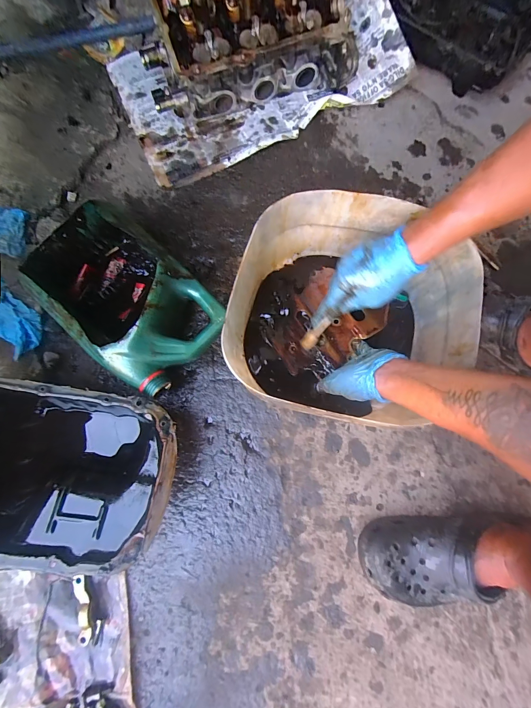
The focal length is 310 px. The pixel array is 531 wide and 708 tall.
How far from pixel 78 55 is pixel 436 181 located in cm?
75.8

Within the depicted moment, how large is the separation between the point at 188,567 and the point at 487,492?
1.576ft

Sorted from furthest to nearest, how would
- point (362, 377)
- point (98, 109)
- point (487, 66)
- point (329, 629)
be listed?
1. point (98, 109)
2. point (487, 66)
3. point (329, 629)
4. point (362, 377)

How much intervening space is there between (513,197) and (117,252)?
57.3 cm

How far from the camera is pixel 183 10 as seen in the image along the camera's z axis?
0.525 meters

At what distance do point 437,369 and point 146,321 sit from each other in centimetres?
36.4

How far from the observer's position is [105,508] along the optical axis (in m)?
0.399

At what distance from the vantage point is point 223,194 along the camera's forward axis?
0.585 m

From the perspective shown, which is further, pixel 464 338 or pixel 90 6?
pixel 90 6

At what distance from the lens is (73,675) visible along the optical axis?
1.456ft

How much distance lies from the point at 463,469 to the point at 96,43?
1.060 metres

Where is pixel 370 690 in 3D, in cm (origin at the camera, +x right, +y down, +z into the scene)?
(14.8, 47.5, 43.4)

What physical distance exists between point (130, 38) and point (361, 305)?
0.715 meters

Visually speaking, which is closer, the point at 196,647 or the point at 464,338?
the point at 464,338

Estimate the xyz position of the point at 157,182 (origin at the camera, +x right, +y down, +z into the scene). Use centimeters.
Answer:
(-20.9, -33.2, 59.6)

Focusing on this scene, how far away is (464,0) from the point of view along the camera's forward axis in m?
0.572

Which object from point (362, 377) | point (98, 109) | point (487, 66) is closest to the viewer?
point (362, 377)

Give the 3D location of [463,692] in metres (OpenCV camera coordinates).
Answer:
(0.281, 0.481, 0.436)

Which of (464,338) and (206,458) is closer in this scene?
(464,338)

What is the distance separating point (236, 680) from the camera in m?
0.441

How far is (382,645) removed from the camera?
1.458 ft

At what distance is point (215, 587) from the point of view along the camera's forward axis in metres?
0.463

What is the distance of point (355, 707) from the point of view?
1.403 ft
